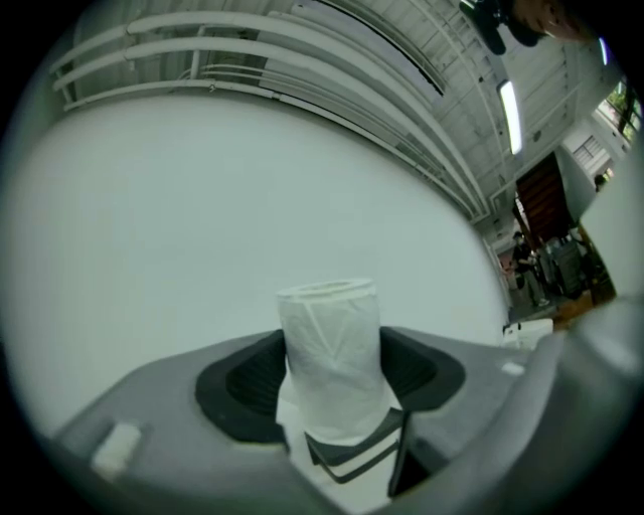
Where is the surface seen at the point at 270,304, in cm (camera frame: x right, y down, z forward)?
(-11.9, 10.4, 30.5)

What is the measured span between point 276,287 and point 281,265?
0.185 ft

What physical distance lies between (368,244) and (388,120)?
134.9 cm

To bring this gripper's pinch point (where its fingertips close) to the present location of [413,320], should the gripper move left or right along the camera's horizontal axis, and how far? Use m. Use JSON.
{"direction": "right", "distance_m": 0.311}

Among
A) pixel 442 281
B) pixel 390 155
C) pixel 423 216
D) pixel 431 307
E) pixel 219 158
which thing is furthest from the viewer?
pixel 390 155

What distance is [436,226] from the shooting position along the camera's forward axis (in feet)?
3.363

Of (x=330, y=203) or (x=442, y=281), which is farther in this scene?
(x=442, y=281)

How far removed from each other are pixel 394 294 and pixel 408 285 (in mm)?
103

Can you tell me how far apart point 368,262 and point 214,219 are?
1.539 ft

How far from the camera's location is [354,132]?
1190 millimetres

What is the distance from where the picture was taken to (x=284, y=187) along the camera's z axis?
47.1cm

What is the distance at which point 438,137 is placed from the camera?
3.548 feet

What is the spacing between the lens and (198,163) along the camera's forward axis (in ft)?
1.167

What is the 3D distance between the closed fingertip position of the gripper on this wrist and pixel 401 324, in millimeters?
460

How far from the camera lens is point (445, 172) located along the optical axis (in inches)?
61.37

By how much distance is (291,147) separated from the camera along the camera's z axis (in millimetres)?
608

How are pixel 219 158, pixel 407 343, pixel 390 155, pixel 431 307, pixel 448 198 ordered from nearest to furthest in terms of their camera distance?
pixel 407 343 < pixel 219 158 < pixel 431 307 < pixel 390 155 < pixel 448 198

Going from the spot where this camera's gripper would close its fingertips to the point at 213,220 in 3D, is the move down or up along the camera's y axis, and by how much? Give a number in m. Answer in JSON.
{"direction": "up", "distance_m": 0.139}

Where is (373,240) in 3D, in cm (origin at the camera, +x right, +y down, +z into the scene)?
(18.4, -5.7, 56.4)

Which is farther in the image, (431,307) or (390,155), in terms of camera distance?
(390,155)

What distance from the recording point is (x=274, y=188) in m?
0.450

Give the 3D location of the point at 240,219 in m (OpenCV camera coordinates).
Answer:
(-0.217, -0.092, 0.354)

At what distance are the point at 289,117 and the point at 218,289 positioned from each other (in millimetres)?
1122

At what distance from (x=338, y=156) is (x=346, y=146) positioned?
10.00 inches

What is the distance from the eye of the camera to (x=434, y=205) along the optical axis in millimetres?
1288

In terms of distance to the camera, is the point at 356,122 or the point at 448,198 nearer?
the point at 356,122

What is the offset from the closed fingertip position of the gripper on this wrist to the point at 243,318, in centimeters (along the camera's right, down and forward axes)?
(-17.3, 7.2, 15.8)
